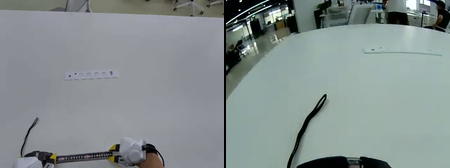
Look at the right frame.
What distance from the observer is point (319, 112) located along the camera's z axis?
221 mm

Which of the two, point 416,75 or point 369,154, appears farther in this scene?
point 416,75

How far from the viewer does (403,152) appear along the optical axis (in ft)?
0.46

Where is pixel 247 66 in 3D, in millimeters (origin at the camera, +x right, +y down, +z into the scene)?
(-2407, -592, 3022)

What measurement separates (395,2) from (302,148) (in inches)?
110.17

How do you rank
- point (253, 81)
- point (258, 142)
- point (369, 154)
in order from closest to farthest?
point (369, 154), point (258, 142), point (253, 81)

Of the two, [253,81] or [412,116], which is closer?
[412,116]

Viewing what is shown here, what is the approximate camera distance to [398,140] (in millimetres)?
155

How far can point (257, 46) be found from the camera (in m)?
4.28

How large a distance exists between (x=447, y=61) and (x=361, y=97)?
1.147 feet

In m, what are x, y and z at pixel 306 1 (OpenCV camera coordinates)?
(-1.318, -3.374, 4.640)

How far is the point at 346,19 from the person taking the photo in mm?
2746

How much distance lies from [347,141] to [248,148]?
6.74 inches

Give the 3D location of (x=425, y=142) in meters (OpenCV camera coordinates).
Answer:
(0.119, 0.074, 0.143)

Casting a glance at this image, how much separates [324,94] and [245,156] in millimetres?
182

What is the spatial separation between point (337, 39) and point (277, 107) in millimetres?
431

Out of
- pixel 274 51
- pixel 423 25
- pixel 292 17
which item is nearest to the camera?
pixel 274 51

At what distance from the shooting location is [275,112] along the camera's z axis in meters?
0.24

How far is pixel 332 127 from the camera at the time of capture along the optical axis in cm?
19.1

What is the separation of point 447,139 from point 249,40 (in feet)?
21.10

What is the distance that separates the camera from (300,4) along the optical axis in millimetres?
4654

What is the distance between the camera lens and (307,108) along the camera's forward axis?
234mm

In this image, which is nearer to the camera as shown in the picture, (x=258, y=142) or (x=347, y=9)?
(x=258, y=142)
